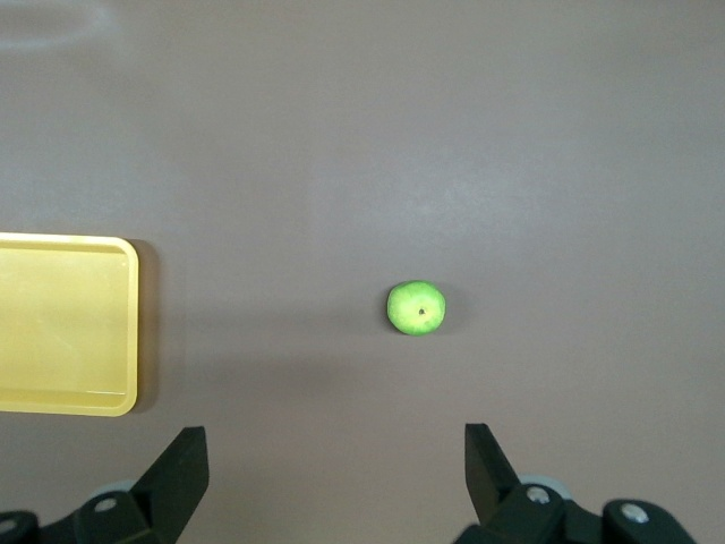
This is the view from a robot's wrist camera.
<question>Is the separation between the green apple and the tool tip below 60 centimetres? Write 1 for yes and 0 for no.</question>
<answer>1</answer>
